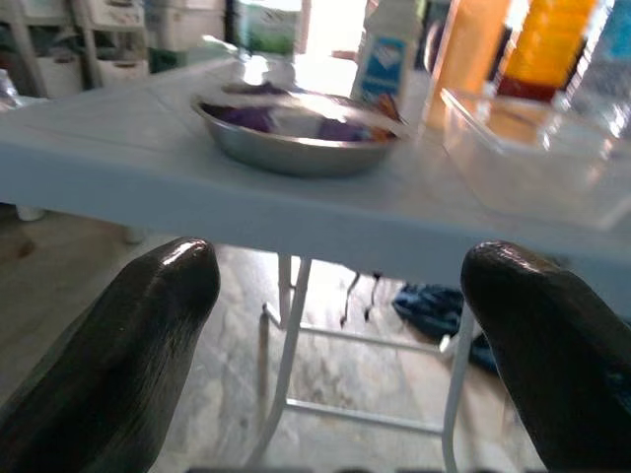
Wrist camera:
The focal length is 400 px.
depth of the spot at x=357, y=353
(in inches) The spot at x=357, y=353 sits about 44.2in away.
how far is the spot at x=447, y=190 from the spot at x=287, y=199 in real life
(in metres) Roughly 0.120m in a straight line.
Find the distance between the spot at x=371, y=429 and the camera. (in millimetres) About 929mm.
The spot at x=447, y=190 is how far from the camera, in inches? Looks like 11.4in.
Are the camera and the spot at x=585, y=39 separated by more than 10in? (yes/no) yes
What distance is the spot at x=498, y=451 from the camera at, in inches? Somewhere near 36.3in.
